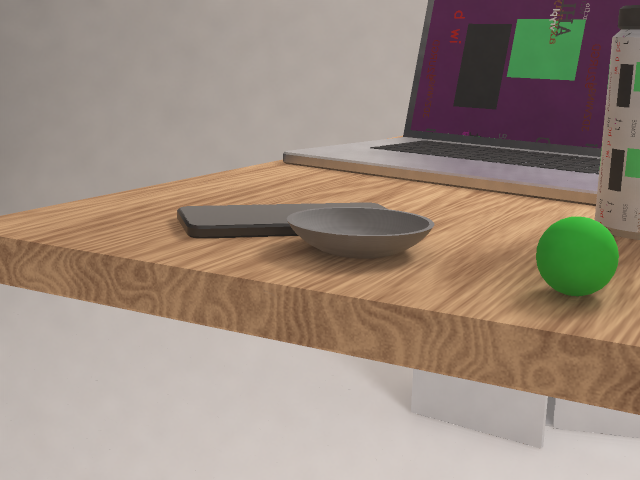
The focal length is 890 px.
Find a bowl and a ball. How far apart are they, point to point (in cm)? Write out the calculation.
Bowl: pixel (360, 226), depth ≈ 56.1 cm
Ball: pixel (577, 256), depth ≈ 42.7 cm
Difference across the image ≈ 9.9 cm
Depth difference = 56.1 − 42.7 = 13.4 cm
Straight-line distance = √(difference across the image² + depth difference²) = √(9.9² + 13.4²) = 16.7 cm
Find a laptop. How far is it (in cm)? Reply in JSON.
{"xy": [499, 101], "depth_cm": 100.6}
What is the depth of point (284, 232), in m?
0.563
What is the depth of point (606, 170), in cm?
59.3
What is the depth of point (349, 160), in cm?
84.9
